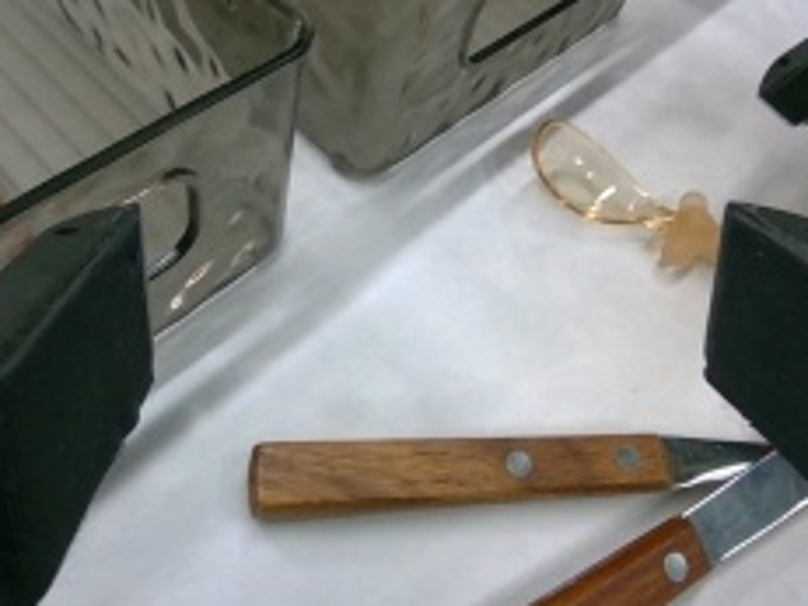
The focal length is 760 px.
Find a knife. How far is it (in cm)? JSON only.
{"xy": [313, 478], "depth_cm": 16.9}
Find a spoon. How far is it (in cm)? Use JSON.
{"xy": [589, 183], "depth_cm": 24.8}
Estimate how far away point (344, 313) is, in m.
0.21
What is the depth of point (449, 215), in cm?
23.2
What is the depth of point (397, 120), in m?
0.22
